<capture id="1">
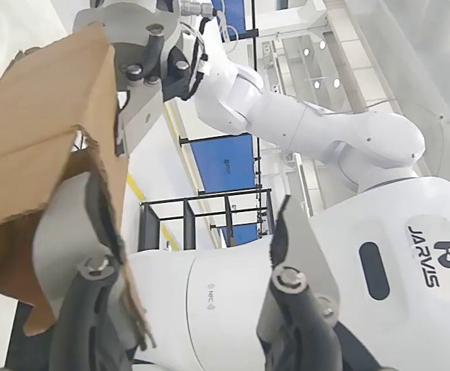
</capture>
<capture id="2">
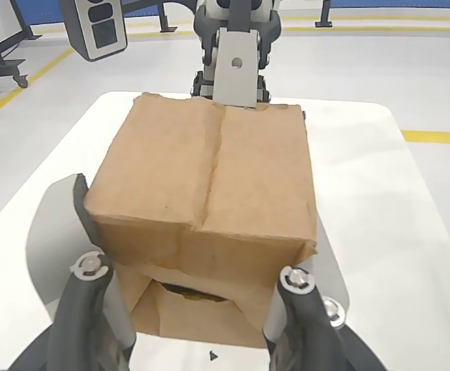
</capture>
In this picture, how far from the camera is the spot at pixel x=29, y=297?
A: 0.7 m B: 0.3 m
B
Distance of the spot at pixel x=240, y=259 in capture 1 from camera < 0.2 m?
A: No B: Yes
A
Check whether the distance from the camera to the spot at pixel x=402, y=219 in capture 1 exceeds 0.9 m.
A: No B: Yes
A
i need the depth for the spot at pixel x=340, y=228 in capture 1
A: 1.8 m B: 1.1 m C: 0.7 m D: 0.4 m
D
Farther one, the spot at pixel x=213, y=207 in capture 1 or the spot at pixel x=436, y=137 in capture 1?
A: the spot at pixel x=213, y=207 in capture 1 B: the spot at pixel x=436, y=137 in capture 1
B
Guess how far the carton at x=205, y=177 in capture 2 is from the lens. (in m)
0.1 m
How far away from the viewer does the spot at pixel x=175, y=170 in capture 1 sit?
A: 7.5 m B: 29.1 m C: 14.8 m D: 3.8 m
D
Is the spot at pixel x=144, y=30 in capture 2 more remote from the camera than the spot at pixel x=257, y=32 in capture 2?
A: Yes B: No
A
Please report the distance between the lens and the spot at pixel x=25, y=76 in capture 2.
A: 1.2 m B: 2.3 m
B
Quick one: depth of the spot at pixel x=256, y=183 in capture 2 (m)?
0.1 m
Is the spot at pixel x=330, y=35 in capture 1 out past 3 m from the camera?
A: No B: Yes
B
